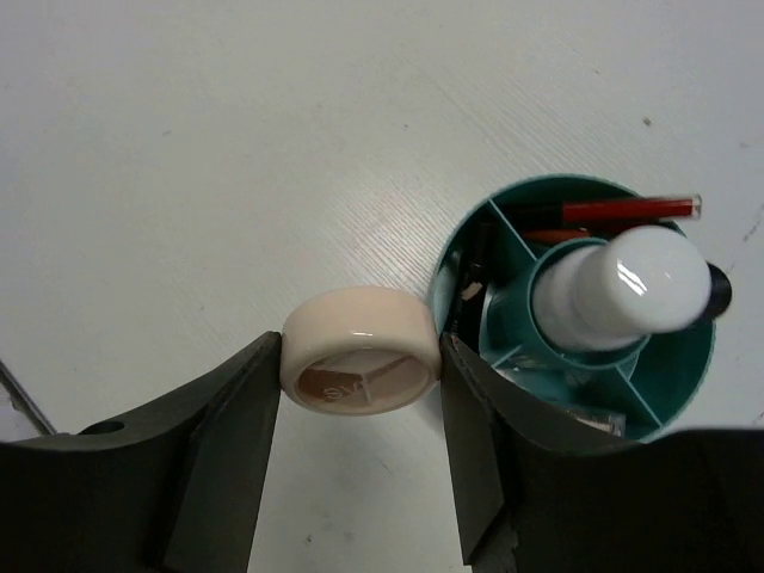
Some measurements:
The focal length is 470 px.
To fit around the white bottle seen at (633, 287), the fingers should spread 0.035 m.
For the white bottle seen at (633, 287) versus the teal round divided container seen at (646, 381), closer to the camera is the white bottle.
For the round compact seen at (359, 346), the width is 0.045 m.
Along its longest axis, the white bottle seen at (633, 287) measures 0.072 m.
